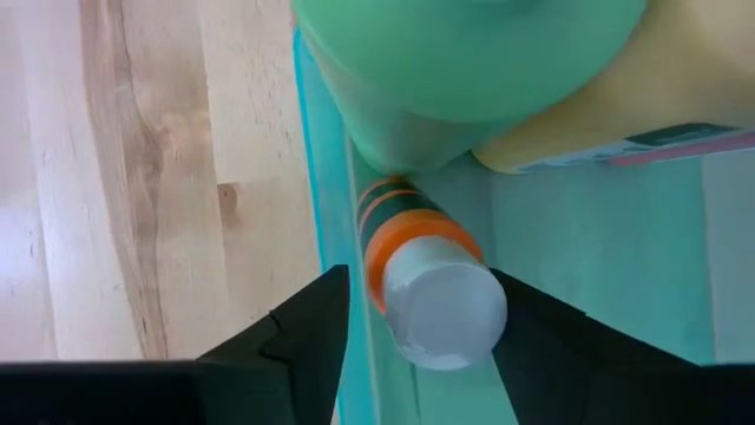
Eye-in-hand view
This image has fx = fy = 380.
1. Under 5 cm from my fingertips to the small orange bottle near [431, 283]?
yes
